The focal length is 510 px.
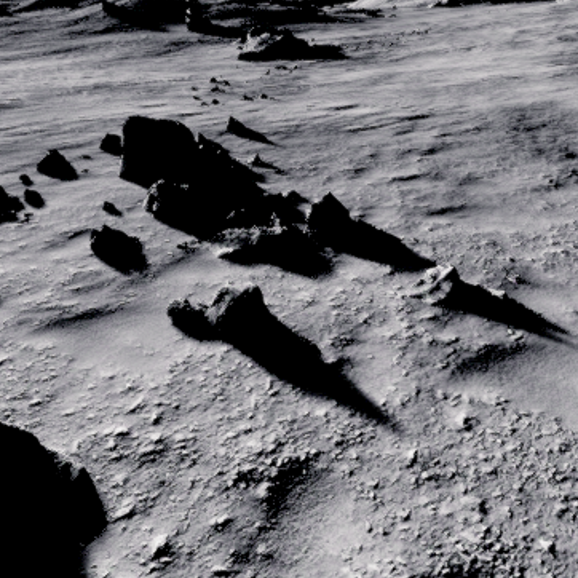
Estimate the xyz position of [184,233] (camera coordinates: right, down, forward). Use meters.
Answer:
(-1.63, -0.88, 7.77)

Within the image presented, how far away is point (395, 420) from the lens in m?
4.13

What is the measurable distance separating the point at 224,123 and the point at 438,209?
966 centimetres

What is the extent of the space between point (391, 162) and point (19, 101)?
19.8 m

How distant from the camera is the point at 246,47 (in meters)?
41.3

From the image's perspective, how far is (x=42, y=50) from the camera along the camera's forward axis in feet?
189

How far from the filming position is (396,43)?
40966 mm

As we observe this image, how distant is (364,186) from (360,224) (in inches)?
80.7

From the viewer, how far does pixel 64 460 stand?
3.56 meters

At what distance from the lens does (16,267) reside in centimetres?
675

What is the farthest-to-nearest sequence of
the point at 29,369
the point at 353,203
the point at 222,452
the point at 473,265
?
the point at 353,203 > the point at 473,265 > the point at 29,369 > the point at 222,452

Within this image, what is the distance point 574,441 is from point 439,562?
1.50 metres

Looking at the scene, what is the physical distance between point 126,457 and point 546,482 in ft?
9.27

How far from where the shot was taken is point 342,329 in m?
5.25

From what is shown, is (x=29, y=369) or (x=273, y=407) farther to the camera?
(x=29, y=369)

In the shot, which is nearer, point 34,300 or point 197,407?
point 197,407

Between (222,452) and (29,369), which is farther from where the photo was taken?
(29,369)

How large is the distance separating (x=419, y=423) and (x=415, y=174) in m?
7.20

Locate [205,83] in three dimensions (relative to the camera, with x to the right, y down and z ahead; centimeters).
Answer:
(-445, -1089, 2554)

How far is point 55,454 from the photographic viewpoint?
11.7 ft

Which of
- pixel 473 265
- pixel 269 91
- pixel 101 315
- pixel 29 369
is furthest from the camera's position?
pixel 269 91

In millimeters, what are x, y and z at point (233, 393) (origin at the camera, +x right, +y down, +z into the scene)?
(-474, 841, 4395)

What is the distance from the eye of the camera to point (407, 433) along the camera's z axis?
4.01 meters
